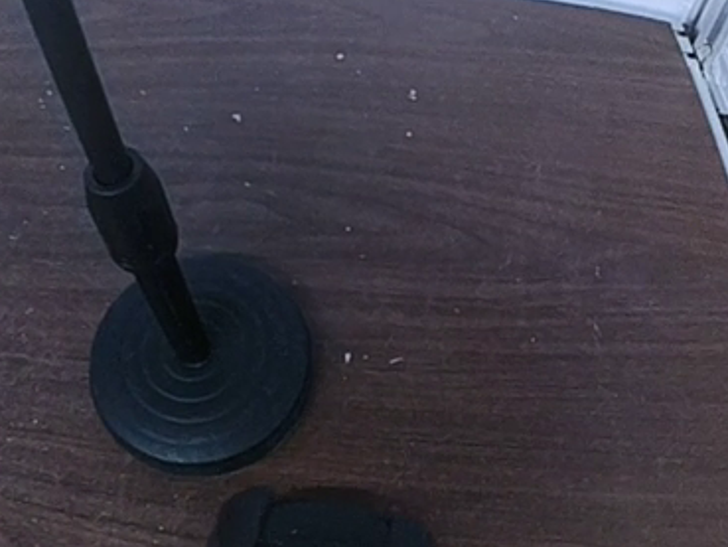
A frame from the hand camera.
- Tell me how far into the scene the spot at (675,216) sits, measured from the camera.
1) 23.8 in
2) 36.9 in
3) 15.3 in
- 3
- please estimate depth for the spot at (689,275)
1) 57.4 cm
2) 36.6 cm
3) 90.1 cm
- 2
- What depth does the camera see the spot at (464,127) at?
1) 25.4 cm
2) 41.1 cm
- 2
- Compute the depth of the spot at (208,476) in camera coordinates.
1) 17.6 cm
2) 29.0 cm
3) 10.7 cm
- 2
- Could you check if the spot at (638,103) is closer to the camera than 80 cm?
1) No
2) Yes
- 2
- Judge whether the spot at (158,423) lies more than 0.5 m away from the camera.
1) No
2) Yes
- 1
